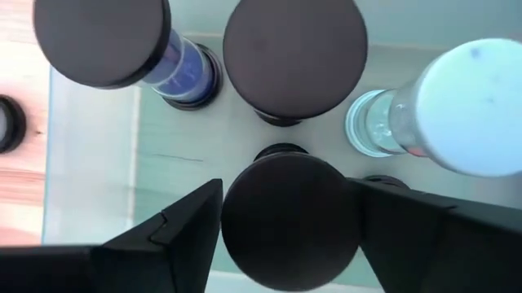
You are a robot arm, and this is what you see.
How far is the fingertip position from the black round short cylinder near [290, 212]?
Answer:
~2.7 cm.
